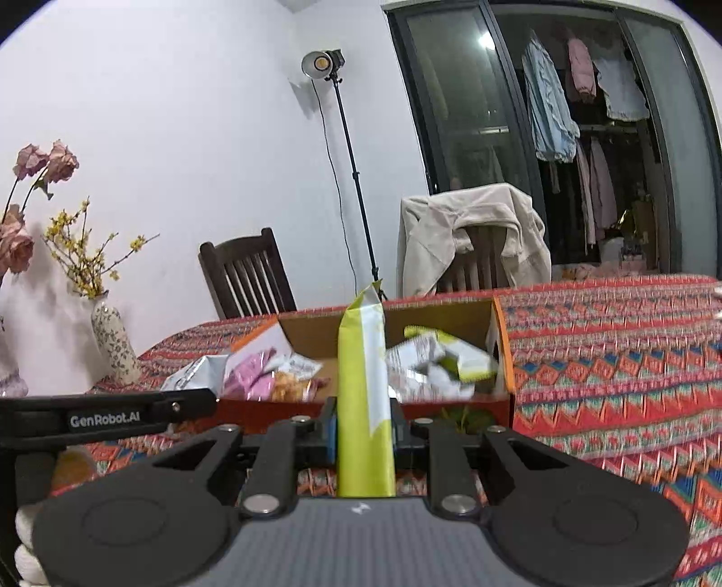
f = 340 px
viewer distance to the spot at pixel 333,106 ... 1.64 metres
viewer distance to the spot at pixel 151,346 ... 0.76 metres
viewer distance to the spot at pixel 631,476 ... 0.17 metres
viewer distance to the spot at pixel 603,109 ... 1.87 metres
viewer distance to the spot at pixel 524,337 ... 0.43 metres
